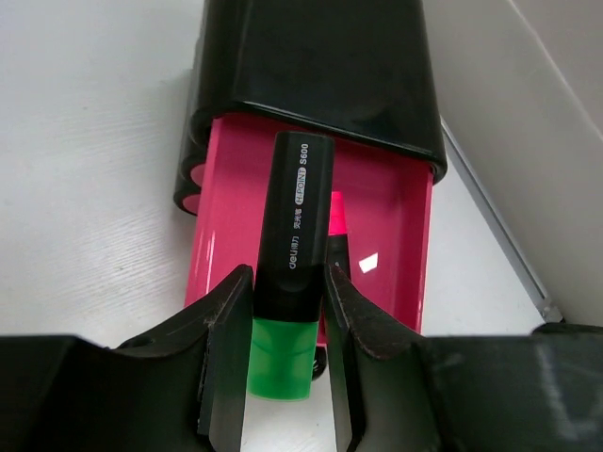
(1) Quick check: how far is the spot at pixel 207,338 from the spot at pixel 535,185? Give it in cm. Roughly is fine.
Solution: 59 centimetres.
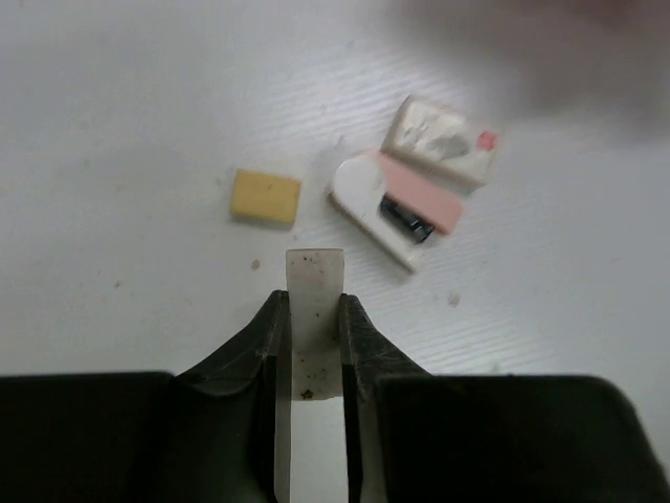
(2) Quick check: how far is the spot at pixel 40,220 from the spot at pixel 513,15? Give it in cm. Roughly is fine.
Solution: 27 centimetres.
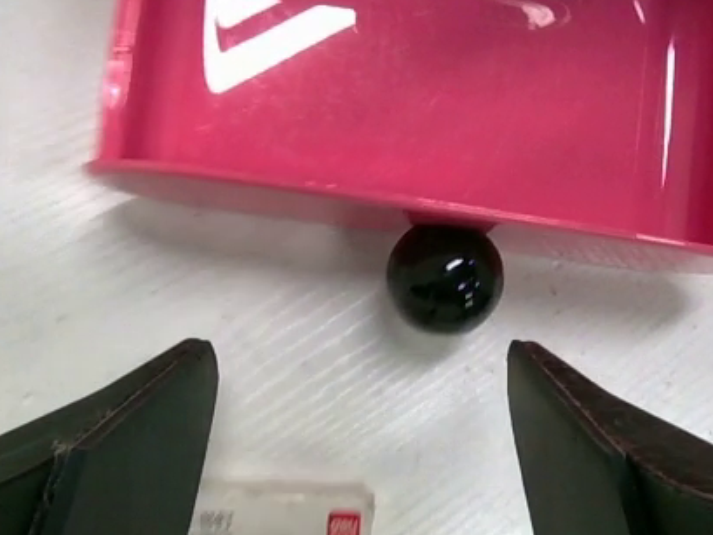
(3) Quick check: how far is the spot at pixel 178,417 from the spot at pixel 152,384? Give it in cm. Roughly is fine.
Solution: 1 centimetre.
